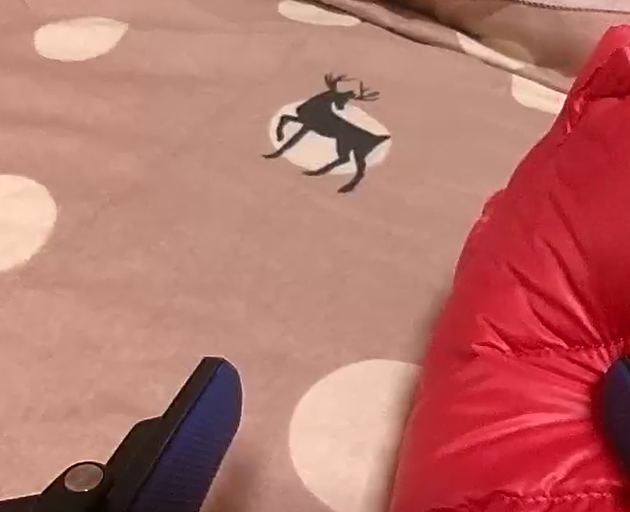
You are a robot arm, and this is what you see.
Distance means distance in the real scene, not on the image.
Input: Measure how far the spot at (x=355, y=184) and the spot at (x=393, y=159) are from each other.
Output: They're about 3.4 centimeters apart.
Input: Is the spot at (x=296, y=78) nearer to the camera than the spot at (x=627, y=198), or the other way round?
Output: That's the spot at (x=627, y=198).
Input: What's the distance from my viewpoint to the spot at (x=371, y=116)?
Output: 32.2 centimeters, roughly.
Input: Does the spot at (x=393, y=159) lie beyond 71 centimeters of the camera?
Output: Nope.
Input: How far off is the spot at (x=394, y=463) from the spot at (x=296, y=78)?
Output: Best guess: 24.1 centimeters.
